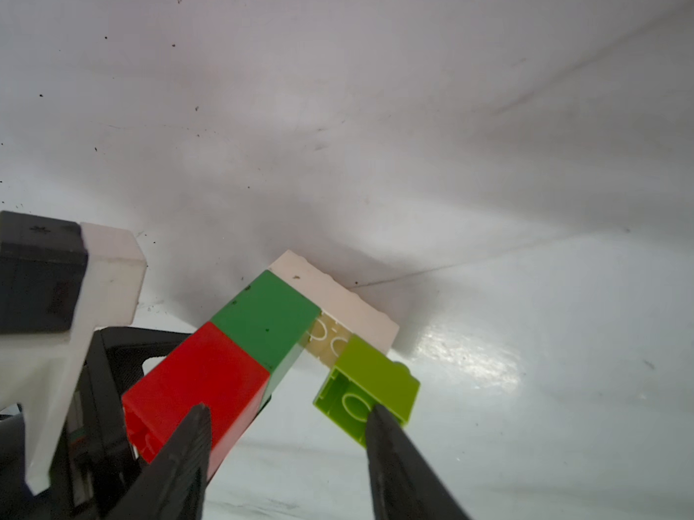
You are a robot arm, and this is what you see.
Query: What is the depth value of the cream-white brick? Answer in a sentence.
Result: The camera sees the cream-white brick at a depth of 164 millimetres.
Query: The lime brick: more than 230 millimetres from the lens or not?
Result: no
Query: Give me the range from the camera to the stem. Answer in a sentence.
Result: I can't answer that: there isn't a stem in the photo.
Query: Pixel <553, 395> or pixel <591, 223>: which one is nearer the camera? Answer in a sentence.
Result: Looking at pixel <553, 395> and pixel <591, 223>, what sits nearer the lens is pixel <591, 223>.
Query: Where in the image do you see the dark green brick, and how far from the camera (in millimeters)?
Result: <263, 315>, 143 millimetres
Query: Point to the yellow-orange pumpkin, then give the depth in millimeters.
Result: This photo doesn't show any yellow-orange pumpkin.
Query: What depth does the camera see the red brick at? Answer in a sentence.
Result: The red brick has a depth from the camera of 120 millimetres.
